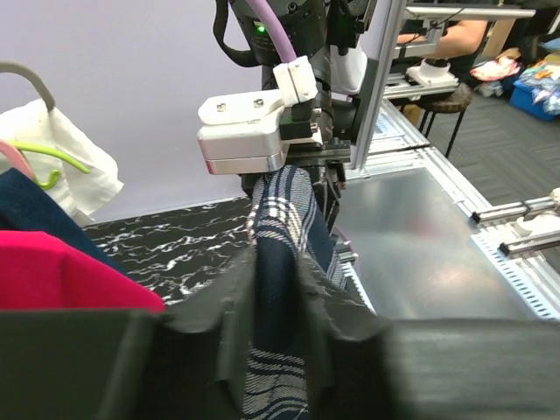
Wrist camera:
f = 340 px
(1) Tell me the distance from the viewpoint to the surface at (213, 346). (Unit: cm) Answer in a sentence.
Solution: The range from the camera to the surface at (213, 346) is 6.1 cm.
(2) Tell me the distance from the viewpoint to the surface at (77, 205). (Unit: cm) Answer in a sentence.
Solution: The range from the camera to the surface at (77, 205) is 52.9 cm.
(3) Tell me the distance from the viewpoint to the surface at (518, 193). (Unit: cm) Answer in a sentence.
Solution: The range from the camera to the surface at (518, 193) is 217.1 cm.
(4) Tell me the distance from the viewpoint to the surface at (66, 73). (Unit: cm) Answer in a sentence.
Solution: The range from the camera to the surface at (66, 73) is 67.3 cm.
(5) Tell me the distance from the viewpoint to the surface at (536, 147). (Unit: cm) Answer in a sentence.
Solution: The range from the camera to the surface at (536, 147) is 253.9 cm.
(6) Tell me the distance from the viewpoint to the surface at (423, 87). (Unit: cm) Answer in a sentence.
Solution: The range from the camera to the surface at (423, 87) is 139.2 cm.
